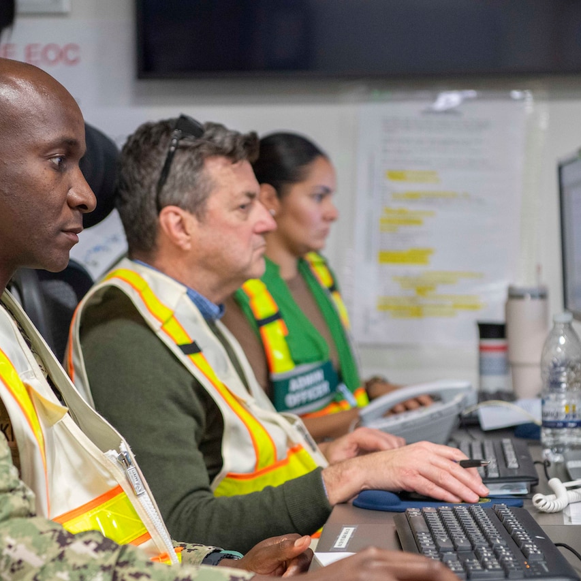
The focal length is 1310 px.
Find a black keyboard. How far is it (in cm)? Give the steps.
Pixel: (487, 545)
Endpoints: (394, 520), (579, 577)
Size in the image = sqrt((579 - 394)^2 + (577 - 520)^2) = 194 px
True size: about 18.2 cm
Depth = focal length * true size / size in the image = 1310 * 18.2 / 194 = 122.9 cm
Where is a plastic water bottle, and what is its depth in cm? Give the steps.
Pixel: (564, 390)
Endpoints: (562, 460), (564, 312)
Size in the image = sqrt((564 - 562)^2 + (460 - 312)^2) = 148 px
True size: about 21.0 cm
Depth = focal length * true size / size in the image = 1310 * 21.0 / 148 = 185.9 cm
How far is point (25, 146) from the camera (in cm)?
132.2
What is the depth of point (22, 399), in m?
1.238
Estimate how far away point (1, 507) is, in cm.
113.1
